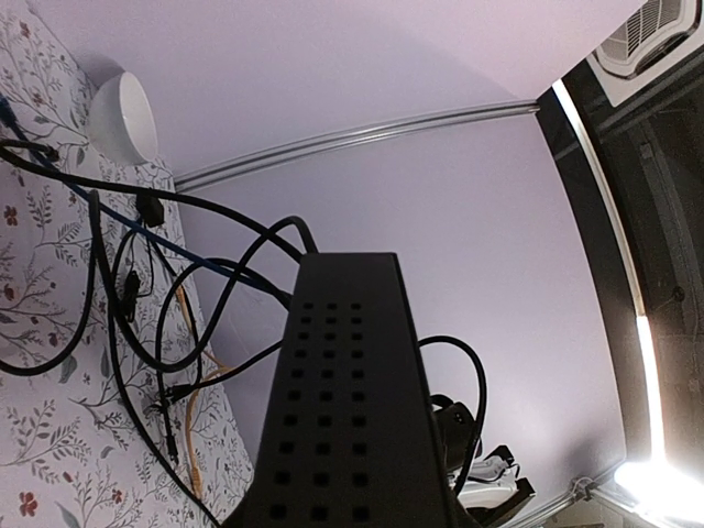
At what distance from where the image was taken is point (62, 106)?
0.295 m

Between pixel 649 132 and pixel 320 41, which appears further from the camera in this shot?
pixel 649 132

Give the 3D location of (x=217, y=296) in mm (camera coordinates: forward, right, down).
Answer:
(726, -266, 76)

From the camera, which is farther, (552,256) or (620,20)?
(552,256)

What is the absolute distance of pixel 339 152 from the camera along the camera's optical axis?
82.9 cm

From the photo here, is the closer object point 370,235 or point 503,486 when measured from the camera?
point 503,486

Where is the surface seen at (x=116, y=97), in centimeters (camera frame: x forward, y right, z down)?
(32.4, -25.0, -17.3)

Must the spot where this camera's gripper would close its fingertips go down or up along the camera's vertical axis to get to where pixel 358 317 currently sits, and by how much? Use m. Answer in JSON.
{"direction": "up", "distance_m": 0.039}

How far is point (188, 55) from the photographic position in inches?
16.32

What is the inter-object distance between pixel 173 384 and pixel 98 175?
28.1 centimetres

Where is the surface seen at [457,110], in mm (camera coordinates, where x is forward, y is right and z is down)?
(851, 267, -365)

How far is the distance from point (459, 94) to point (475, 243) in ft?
1.142

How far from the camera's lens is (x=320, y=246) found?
2.606ft

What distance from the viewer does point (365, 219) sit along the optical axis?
81.4 centimetres

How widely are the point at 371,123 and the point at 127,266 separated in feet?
1.990

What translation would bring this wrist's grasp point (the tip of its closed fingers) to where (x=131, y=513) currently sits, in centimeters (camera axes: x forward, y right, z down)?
(13.8, -18.6, 16.6)

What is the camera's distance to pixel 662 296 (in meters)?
1.947

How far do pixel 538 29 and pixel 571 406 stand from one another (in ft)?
2.875

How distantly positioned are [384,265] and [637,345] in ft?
9.163

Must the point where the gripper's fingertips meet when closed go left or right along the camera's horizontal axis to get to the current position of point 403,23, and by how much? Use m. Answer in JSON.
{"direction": "right", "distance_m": 0.081}

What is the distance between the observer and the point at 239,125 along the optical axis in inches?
25.42

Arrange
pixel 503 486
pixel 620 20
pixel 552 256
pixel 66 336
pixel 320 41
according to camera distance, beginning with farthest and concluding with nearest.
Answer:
pixel 552 256, pixel 620 20, pixel 320 41, pixel 503 486, pixel 66 336

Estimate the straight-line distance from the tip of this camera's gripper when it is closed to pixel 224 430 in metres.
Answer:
0.584

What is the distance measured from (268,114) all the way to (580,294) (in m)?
0.866

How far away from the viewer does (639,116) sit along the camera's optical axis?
65.72 inches

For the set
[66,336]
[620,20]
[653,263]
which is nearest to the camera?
[66,336]

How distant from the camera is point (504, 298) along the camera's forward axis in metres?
0.830
